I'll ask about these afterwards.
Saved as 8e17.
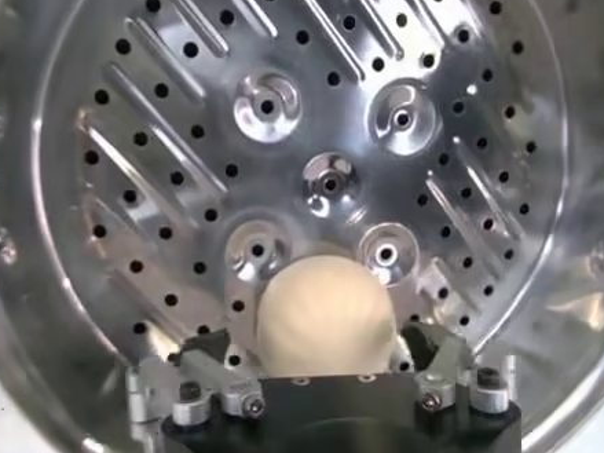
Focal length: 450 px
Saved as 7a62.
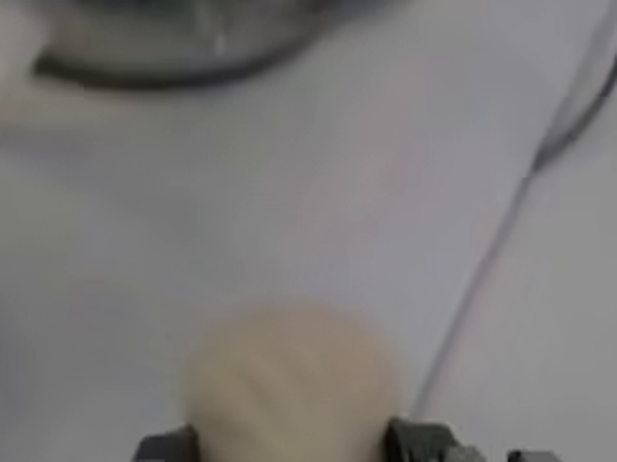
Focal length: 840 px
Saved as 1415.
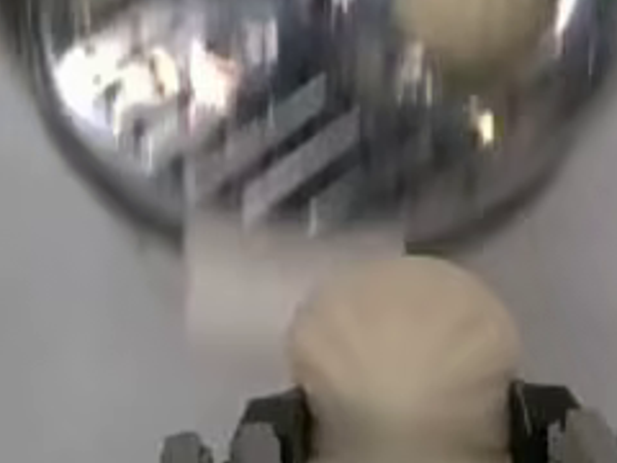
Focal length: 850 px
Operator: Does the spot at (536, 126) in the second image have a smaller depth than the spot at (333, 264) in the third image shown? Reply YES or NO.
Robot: NO
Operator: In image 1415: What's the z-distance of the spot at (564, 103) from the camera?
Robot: 34.7 centimeters
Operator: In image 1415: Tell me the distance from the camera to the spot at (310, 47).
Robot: 41.1 centimeters
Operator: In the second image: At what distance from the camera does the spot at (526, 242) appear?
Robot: 61.2 centimeters
